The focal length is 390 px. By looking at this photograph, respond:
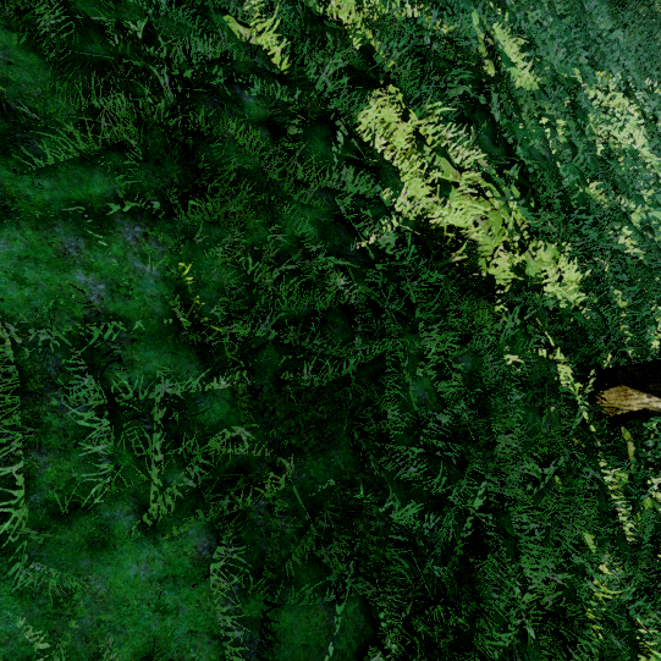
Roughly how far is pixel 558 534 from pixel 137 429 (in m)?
4.95

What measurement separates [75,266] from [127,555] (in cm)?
216

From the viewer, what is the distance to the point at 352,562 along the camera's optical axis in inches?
135

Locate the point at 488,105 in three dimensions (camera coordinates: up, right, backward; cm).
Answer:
(408, 286, -689)

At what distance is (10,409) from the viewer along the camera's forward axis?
8.75 feet

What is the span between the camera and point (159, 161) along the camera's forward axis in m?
3.68

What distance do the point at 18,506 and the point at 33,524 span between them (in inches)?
6.3

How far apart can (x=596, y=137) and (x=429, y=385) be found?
8169mm

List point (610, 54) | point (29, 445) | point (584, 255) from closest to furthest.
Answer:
point (29, 445)
point (584, 255)
point (610, 54)

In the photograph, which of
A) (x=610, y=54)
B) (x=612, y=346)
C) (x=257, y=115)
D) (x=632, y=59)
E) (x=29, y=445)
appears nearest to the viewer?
(x=29, y=445)

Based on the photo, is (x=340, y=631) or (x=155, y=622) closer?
(x=155, y=622)

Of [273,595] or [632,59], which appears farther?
[632,59]

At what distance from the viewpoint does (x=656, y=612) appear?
5.11 metres

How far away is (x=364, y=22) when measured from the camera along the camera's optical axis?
575 cm

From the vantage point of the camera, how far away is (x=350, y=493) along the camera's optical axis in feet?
12.0

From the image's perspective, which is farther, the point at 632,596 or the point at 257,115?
the point at 632,596

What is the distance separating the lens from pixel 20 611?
2479mm

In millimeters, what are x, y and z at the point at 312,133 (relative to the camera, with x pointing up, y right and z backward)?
(2377, -213, -4685)

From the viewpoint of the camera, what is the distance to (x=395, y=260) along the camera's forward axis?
4745mm

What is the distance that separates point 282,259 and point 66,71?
2472 millimetres

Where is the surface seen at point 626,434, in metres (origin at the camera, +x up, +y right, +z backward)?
(-1.65, 4.71, -6.06)

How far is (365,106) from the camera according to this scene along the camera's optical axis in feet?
16.6

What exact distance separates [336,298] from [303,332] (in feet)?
1.76
